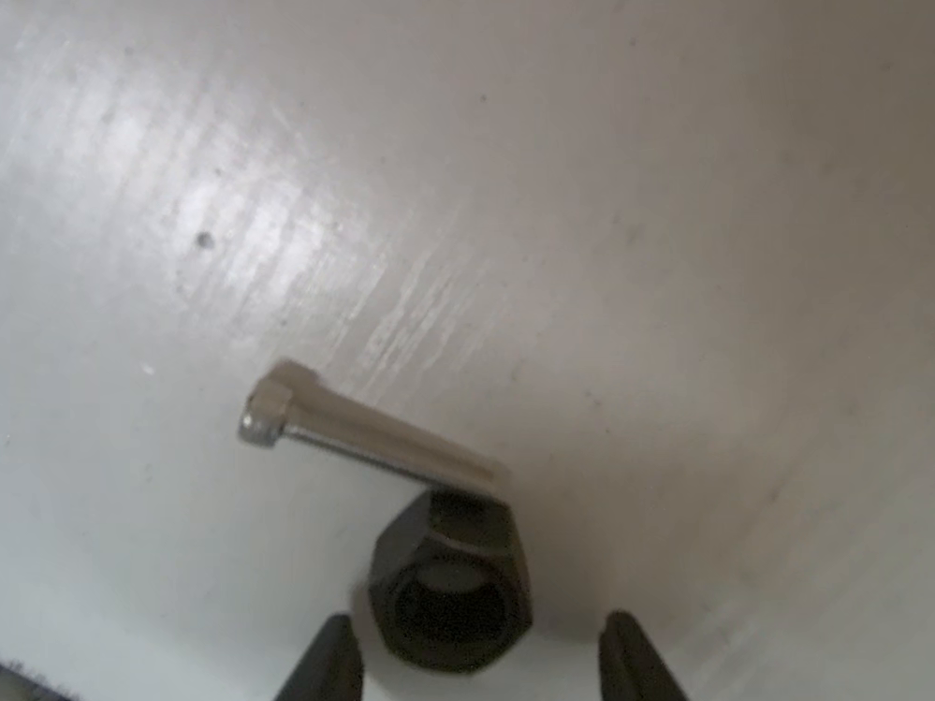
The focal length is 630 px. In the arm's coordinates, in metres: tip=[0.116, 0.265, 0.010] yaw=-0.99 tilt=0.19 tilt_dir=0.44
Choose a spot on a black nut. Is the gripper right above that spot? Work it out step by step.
Black nut: at (450, 600)
Spot straight below the gripper: (475, 648)
Offset right in the image ≈ -0.004 m
Offset up in the image ≈ 0.007 m
Image right, in the arm's axes = (cos(yaw), sin(yaw)) = (cos(-0.99), sin(-0.99)) = (0.549, -0.836)
Image up, in the arm's axes = (-sin(yaw), cos(yaw)) = (0.836, 0.549)
Move = offset right × image right + offset up × image up = -0.004 × (0.549, -0.836) + 0.007 × (0.836, 0.549) = (0.004, 0.007) m
Target = tip + move = (0.116, 0.265) + (0.004, 0.007) = (0.120, 0.272) m
Distance to move = √(0.004² + 0.007²) = 0.008 m
Lined up (within 0.02 m)? 0.008 < 0.02, so yes
